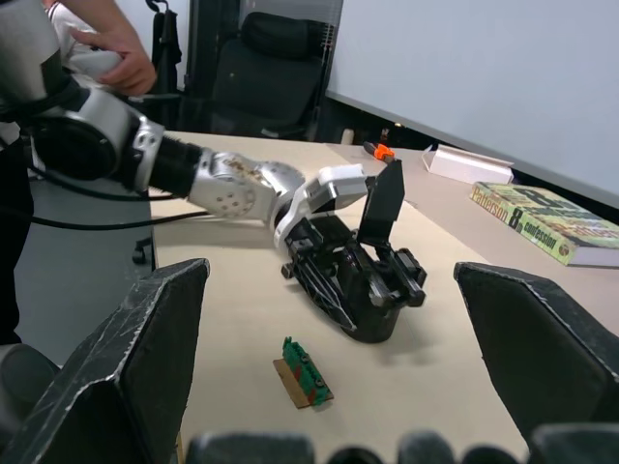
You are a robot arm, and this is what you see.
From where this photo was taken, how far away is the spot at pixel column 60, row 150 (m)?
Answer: 0.305 metres or so.
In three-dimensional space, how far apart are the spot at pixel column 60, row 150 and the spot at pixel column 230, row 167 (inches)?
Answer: It's about 5.5 inches.
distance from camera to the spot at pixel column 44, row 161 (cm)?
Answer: Close to 31.1 centimetres.
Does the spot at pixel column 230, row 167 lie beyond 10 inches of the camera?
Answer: Yep
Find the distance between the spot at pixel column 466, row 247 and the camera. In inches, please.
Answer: Maybe 19.2 inches.
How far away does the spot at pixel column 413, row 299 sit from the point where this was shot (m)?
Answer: It's 0.269 metres away.
